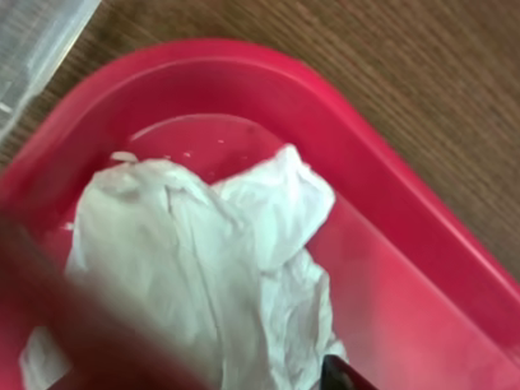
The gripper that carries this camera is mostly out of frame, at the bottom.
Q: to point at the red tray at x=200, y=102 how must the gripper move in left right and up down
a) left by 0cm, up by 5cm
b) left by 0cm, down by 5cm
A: a
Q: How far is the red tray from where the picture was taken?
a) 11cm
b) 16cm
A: a
